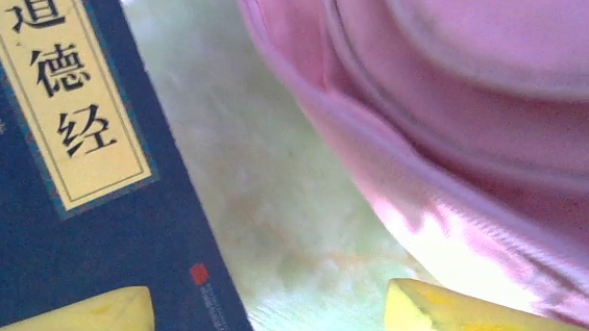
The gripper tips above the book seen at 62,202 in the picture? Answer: no
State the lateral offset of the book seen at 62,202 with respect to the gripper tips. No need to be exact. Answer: 6 cm left
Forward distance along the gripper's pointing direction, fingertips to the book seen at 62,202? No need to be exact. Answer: 4 cm
